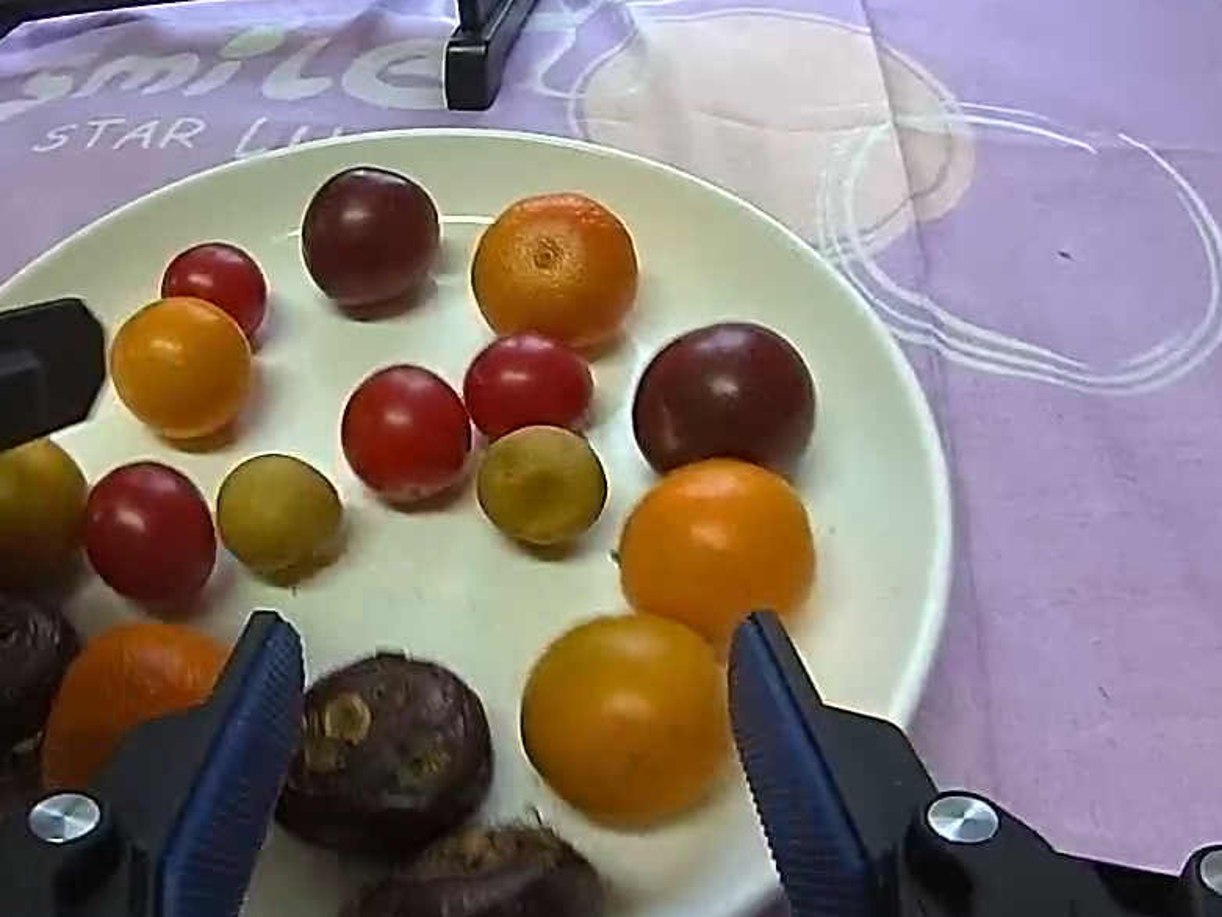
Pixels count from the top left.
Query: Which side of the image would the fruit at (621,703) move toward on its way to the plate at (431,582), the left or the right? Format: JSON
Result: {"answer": "left"}
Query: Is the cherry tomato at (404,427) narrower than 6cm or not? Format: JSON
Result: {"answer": true}
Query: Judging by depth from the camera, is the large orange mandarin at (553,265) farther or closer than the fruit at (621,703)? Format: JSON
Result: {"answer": "farther"}
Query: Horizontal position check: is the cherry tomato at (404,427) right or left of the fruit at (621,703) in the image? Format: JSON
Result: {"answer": "left"}
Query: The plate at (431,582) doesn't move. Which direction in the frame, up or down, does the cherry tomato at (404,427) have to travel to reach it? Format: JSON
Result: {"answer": "down"}
